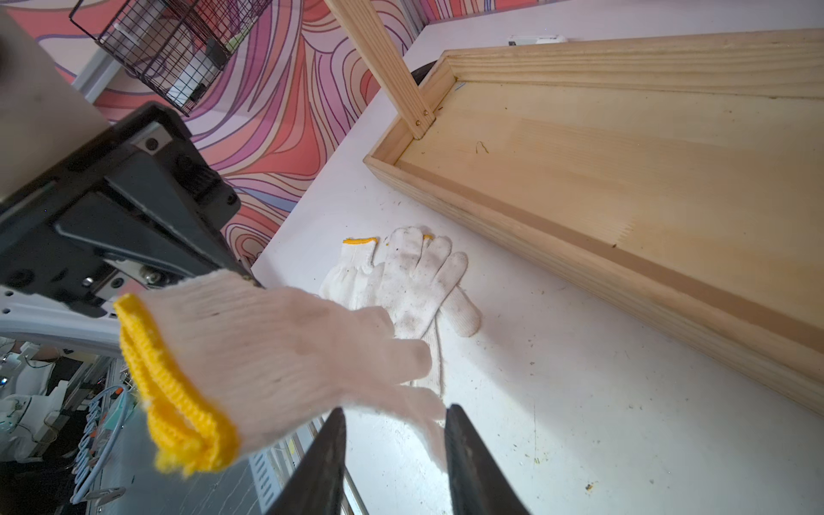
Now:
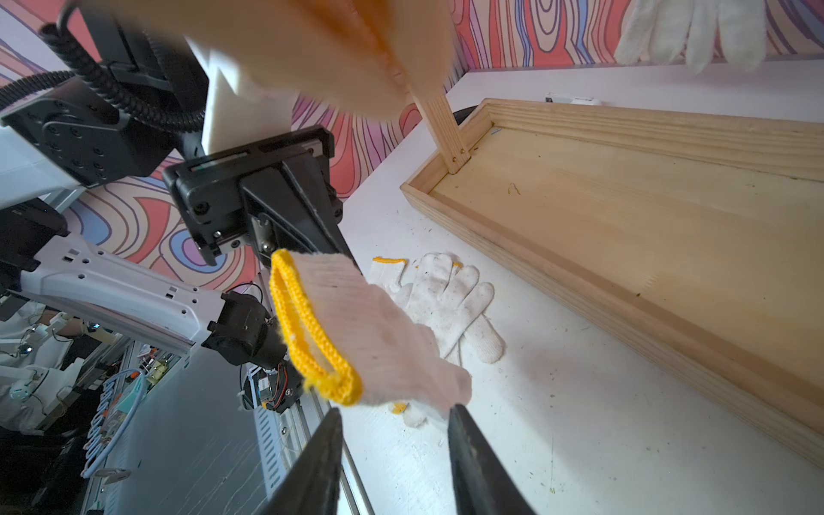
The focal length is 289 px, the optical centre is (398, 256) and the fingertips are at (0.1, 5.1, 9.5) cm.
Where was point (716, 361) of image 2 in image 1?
[697, 310]
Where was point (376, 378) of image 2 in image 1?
[272, 409]
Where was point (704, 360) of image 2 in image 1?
[684, 310]
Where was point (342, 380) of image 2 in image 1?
[205, 442]
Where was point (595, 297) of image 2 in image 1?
[569, 255]
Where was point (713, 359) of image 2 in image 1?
[693, 309]
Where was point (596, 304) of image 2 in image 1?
[570, 263]
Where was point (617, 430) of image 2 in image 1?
[599, 391]
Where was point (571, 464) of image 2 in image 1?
[554, 432]
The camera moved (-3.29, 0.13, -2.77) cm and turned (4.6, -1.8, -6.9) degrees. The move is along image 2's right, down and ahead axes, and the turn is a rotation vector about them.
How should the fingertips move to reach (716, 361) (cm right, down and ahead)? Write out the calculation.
Same point in image 1: (697, 310)
Lens distortion: small, but non-square pixels can throw off triangulation
Depth ≈ 21.1 cm
Right of the camera ≈ 23.4 cm
Down from the camera ≈ 7.1 cm
Offset = (right, down, depth) − fingertips = (23.4, 7.1, 21.1) − (0.1, 5.1, 9.5) = (23.3, 2.0, 11.6) cm
Between the fingers? no
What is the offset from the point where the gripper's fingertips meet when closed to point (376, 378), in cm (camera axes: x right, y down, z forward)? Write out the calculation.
Same point in image 1: (272, 409)
Lens distortion: small
With the camera's turn undone = (272, 409) rotated by (-4.6, 1.8, 6.9) degrees = (258, 421)
Parallax in x = 258 − 376 = -118 px
Pixels from centre = 258 − 398 = -140 px
Depth = (focal length × move right − pixels from centre × move ahead) / parallax = (289 × (-3.29) − (-140) × (-2.77)) / (-118) = (-950.81 − 387.8) / (-118) = -1338.61 / (-118) = 11.3 cm
Right of the camera ≈ -0.9 cm
Down from the camera ≈ 4.5 cm
Offset = (right, down, depth) − fingertips = (-0.9, 4.5, 11.3) − (0.1, 5.1, 9.5) = (-1.0, -0.6, 1.8) cm
Between the fingers? no
